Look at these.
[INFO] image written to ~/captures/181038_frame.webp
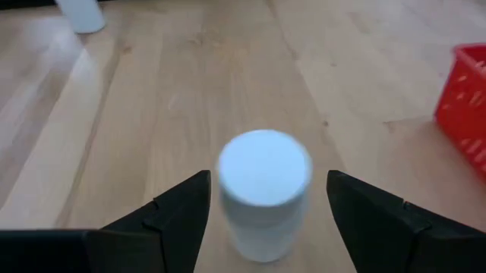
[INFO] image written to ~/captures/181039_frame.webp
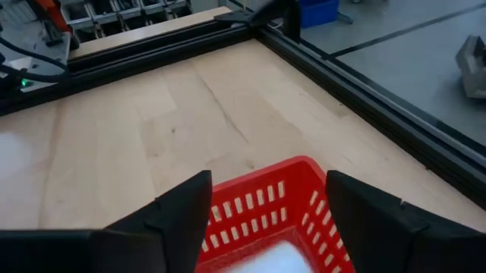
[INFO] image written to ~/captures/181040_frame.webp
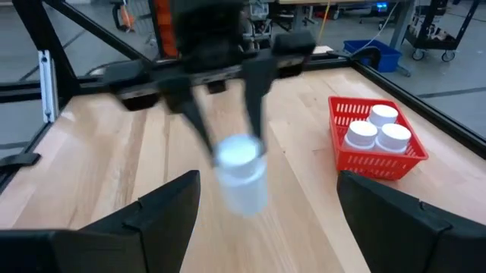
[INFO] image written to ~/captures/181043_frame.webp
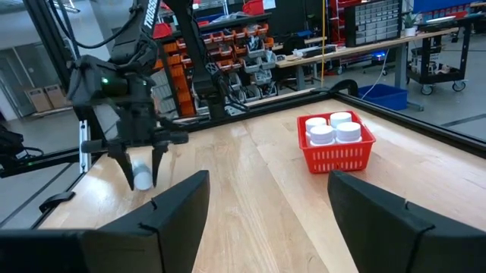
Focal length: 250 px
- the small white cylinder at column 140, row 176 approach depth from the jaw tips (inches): 12.2
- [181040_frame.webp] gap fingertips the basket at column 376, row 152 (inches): 10.5
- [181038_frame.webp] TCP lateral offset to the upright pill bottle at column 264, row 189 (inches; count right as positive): -0.1
